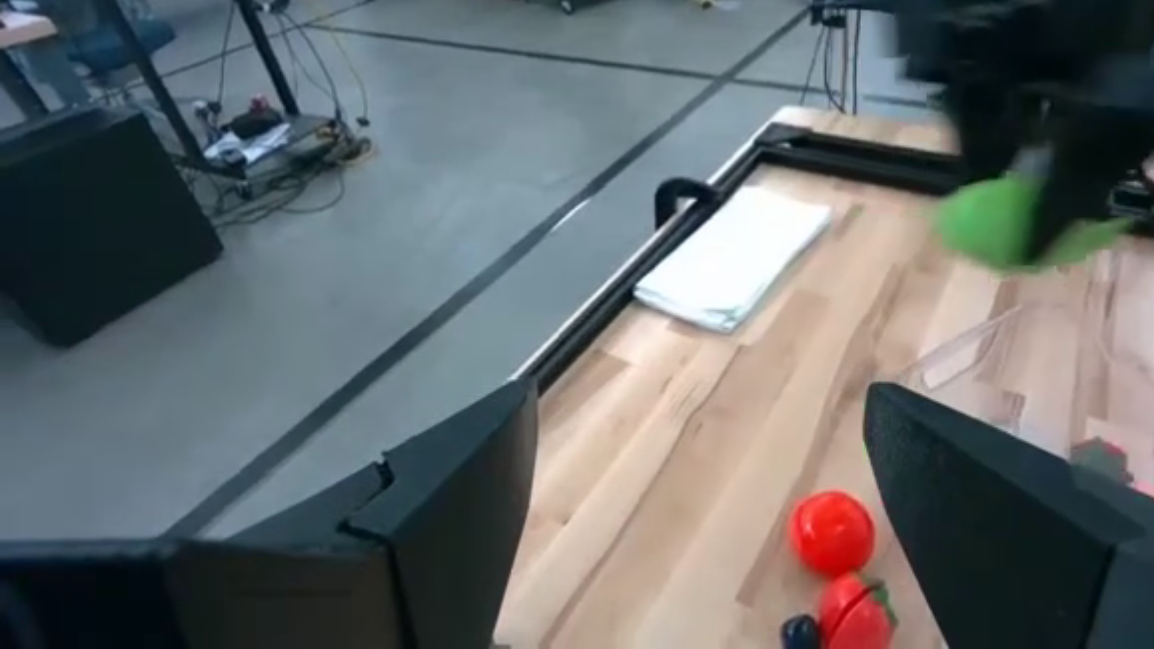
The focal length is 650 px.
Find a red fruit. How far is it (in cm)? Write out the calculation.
Position in the image: (831, 526)
Endpoints: (804, 562), (860, 506)
Span in pixels = √((860 − 804)² + (562 − 506)²) = 79 px
Physical span ≈ 4.9 cm
Depth = focal length × physical span / span in pixels = 650 × 4.9 / 79 = 40.3 cm
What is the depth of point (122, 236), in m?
2.069
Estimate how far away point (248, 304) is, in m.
2.163
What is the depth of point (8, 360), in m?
2.113
